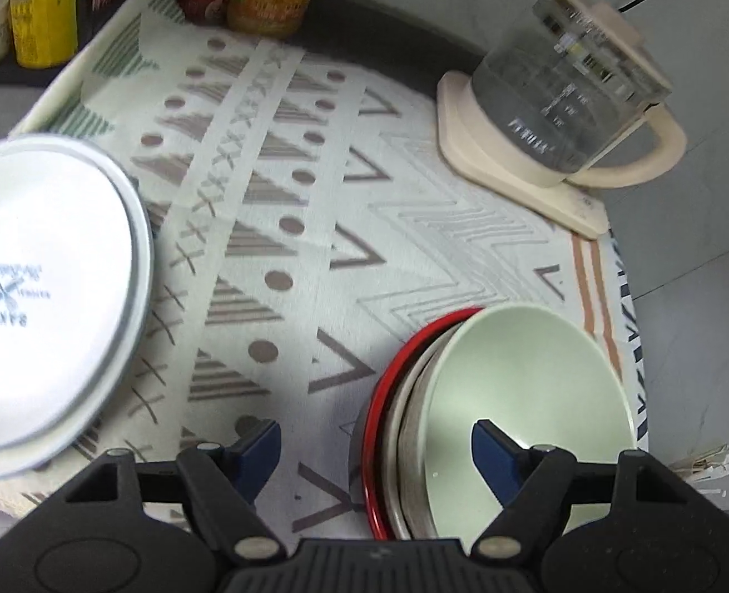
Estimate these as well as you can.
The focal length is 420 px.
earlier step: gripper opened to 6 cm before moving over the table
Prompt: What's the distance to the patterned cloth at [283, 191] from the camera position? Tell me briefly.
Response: The patterned cloth at [283, 191] sits about 11.2 inches away.

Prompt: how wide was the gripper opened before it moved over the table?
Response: 6 cm

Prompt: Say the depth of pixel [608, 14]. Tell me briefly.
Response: Roughly 9.6 inches from the viewpoint.

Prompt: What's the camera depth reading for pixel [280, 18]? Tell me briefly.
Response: 12.9 inches from the camera.

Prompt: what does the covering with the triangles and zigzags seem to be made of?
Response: some kind of fabric

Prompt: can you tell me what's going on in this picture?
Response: a dark gripper is over a stack of bowls on a patterned tablecloth, with an upside-down white plate on the left and a clear jug with a cream handle at the back.

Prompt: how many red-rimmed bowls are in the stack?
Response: there's just one with a red rim.

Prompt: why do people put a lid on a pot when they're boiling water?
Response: it keeps the heat in so the water boils faster.

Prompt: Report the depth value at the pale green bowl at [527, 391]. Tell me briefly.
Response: It's 8.3 inches away.

